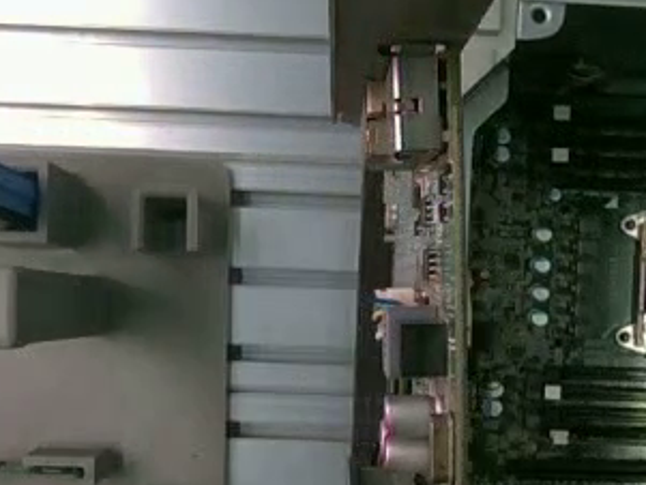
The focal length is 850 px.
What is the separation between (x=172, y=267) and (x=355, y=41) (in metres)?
0.32

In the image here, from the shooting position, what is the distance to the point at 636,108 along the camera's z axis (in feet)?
1.37

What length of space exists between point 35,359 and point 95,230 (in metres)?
0.07

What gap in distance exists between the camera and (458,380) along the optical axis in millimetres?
126

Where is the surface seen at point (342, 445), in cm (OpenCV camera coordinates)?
(1.0, 10.6, 43.2)

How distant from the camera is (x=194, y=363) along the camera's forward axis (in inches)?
16.97

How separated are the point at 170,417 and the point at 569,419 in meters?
0.20

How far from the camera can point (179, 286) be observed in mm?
433

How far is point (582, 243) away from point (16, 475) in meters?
0.30

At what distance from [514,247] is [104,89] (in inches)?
8.81

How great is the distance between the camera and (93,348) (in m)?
0.43

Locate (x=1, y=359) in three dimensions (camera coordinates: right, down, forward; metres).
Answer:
(-0.164, 0.060, 0.433)

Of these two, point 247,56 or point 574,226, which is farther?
point 247,56

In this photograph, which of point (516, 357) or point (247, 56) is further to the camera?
point (247, 56)

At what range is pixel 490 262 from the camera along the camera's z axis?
1.367 feet

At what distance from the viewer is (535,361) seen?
0.41 meters

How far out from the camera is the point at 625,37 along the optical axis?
321 millimetres

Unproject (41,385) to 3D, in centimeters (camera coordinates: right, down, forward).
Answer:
(-14.3, 7.3, 43.2)

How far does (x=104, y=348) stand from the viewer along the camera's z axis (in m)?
0.43

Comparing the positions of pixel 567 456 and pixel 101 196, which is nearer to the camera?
pixel 567 456

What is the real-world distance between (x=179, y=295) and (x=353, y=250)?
0.09 m
